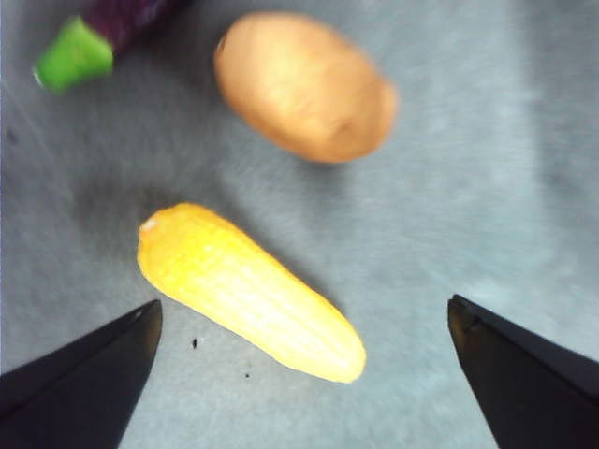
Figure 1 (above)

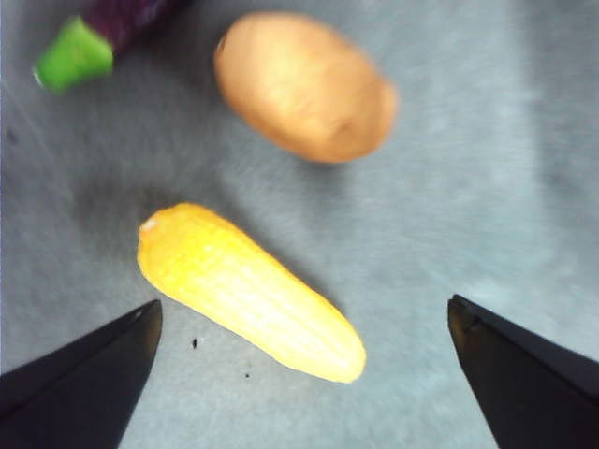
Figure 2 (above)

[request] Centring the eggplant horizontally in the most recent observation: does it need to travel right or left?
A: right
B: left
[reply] A: right
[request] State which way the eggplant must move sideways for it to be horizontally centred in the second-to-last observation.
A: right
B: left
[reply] A: right
